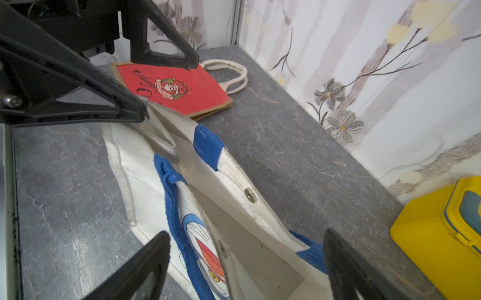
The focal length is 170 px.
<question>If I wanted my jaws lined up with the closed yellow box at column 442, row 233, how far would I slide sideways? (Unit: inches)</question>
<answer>Estimate: 14.2 inches right.</answer>
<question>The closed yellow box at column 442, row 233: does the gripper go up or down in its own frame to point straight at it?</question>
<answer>Go down.</answer>
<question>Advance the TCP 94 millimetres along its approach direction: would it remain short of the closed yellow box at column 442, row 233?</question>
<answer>yes</answer>
